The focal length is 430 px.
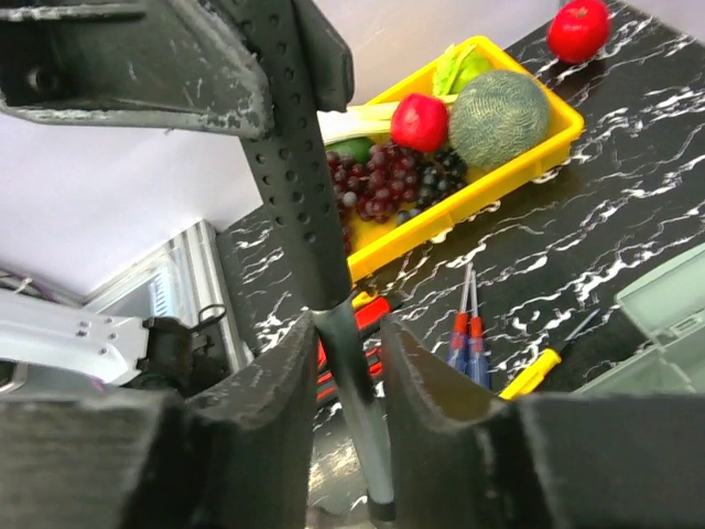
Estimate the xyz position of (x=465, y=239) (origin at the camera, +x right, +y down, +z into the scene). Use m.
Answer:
(0.139, -0.038, 0.552)

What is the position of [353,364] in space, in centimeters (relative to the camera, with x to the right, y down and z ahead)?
(-0.1, 3.0, 13.5)

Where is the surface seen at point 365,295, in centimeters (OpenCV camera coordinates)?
(1.1, 3.4, 55.5)

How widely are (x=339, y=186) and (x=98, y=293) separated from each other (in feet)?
1.742

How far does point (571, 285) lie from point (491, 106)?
219mm

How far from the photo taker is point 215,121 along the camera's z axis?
0.301 feet

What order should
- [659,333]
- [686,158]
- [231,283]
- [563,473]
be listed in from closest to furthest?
[563,473], [659,333], [686,158], [231,283]

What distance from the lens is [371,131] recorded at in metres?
0.614

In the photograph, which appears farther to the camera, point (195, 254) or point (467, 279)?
point (195, 254)

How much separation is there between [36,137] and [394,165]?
48.3cm

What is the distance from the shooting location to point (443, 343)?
50.2cm

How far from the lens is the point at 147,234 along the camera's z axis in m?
0.761

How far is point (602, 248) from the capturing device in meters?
0.481

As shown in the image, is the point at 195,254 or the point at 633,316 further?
the point at 195,254

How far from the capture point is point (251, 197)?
0.783 m

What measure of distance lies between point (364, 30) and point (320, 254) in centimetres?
61.8

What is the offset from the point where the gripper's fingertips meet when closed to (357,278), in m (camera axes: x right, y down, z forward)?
(0.003, -0.007, 0.424)

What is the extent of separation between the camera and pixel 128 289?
30.27 inches

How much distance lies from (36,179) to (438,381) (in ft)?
2.398

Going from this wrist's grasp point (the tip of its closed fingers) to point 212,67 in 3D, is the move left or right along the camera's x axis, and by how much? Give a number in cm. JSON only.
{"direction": "left", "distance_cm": 2.7}

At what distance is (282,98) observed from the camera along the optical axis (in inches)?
3.57

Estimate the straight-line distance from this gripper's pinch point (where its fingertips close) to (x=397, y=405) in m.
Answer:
0.059

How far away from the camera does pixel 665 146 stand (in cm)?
50.6

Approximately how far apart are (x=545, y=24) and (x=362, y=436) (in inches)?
29.63

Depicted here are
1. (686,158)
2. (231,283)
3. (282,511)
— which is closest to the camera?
(282,511)

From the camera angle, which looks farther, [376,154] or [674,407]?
[376,154]

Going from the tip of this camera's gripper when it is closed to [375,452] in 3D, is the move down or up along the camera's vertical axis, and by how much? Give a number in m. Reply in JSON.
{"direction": "down", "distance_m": 0.044}
